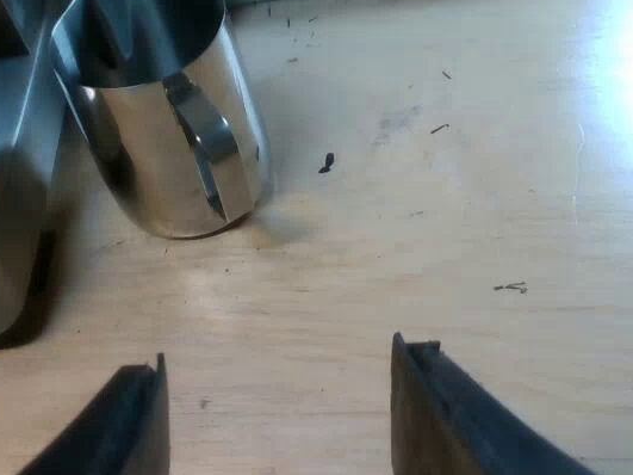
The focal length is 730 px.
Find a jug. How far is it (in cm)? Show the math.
Position in the image: (168, 117)
Opposite edges: (83, 130), (244, 80)
Size in the image = √((244 − 83)² + (130 − 80)²) = 169 px
Actual size ≈ 6.9 cm
Depth = focal length × actual size ÷ size in the image = 730 × 6.9 ÷ 169 = 29.8 cm
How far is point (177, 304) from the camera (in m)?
0.319
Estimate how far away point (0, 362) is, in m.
0.319
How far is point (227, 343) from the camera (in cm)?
30.3
